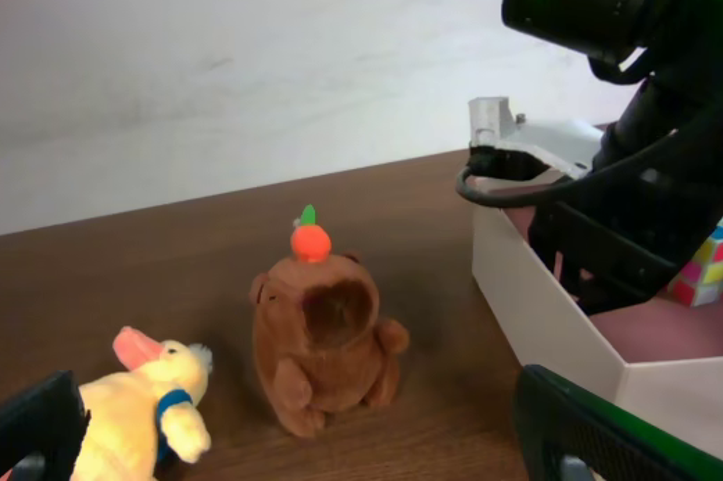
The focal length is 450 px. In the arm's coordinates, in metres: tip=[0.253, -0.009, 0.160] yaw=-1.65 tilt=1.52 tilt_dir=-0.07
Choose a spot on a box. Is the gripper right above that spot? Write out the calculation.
Box: at (679, 386)
Where the gripper would land: below the picture
Gap right in the picture ≈ 0.138 m
Gap up in the picture ≈ 0.058 m
Picture right, in the arm's axes = (cos(yaw), sin(yaw)) = (cos(-1.65), sin(-1.65)) = (-0.079, -0.997)
Picture up, in the arm's axes = (-sin(yaw), cos(yaw)) = (0.997, -0.079)
Move = gap right · picture right + gap up · picture up = 0.138 · (-0.079, -0.997) + 0.058 · (0.997, -0.079) = (0.047, -0.142) m
New position = tip + move = (0.253, -0.009) + (0.047, -0.142) = (0.300, -0.151) m
Distance to move = √(0.047² + (-0.142)²) = 0.150 m
Lined up (within 0.02 m)? 0.150 ≥ 0.02, so no
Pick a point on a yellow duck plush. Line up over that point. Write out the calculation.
Yellow duck plush: at (142, 399)
Where the gripper would land: below the picture
Gap right in the picture ≈ -0.112 m
Gap up in the picture ≈ 0.113 m
Picture right, in the arm's axes = (cos(yaw), sin(yaw)) = (cos(-1.65), sin(-1.65)) = (-0.079, -0.997)
Picture up, in the arm's axes = (-sin(yaw), cos(yaw)) = (0.997, -0.079)
Move = gap right · picture right + gap up · picture up = -0.112 · (-0.079, -0.997) + 0.113 · (0.997, -0.079) = (0.122, 0.103) m
New position = tip + move = (0.253, -0.009) + (0.122, 0.103) = (0.375, 0.094) m
Distance to move = √(0.122² + 0.103²) = 0.160 m
Lined up already (within 0.02 m)? 0.160 ≥ 0.02, so no
